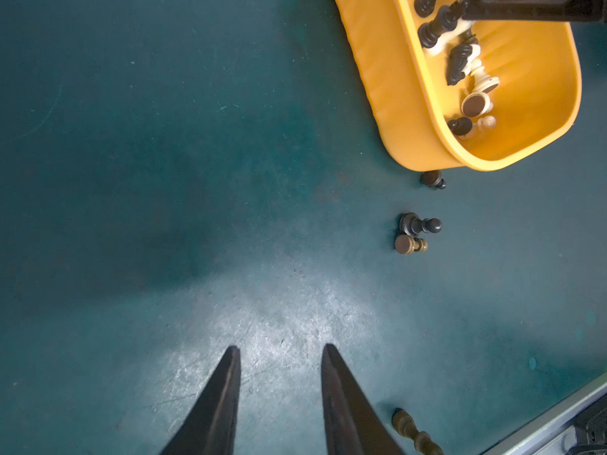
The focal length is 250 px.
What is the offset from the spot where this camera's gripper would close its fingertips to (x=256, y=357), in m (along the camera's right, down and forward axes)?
(-0.025, 0.037, 0.082)

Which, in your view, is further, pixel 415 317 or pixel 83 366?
pixel 415 317

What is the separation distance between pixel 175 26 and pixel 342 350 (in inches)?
9.82

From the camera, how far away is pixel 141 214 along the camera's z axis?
0.497 feet

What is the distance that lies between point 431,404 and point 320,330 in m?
0.128

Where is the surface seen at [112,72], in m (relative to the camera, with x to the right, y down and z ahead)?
(-0.120, -0.091, 0.147)

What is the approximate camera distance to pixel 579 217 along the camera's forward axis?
0.330 metres

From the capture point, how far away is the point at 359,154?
21.6 centimetres

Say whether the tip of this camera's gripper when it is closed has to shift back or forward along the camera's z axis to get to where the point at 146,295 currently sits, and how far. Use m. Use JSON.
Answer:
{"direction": "forward", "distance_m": 0.056}

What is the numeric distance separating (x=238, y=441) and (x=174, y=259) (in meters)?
0.124

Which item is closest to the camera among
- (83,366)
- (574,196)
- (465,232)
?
(83,366)

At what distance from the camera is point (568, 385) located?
313 mm

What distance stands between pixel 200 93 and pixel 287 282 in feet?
0.456

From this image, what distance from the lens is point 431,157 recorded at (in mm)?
190

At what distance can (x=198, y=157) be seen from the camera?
166mm

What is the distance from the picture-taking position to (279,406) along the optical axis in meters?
0.184

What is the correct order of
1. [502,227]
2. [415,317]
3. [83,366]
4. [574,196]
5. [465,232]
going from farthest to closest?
1. [574,196]
2. [502,227]
3. [465,232]
4. [415,317]
5. [83,366]

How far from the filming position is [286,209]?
0.622 ft

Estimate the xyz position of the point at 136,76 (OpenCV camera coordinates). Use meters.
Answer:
(-0.108, -0.091, 0.152)

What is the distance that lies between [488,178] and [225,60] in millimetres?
267

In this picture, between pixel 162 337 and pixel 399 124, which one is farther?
pixel 399 124

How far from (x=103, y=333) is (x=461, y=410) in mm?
300

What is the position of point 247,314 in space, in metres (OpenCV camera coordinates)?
(-0.040, 0.057, 0.177)

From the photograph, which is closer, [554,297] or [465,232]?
[465,232]

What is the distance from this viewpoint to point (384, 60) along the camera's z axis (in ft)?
0.613

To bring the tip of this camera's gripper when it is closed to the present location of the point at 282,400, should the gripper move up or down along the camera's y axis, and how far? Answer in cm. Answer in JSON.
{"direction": "down", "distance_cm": 6.8}

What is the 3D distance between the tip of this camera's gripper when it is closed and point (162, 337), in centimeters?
10.1
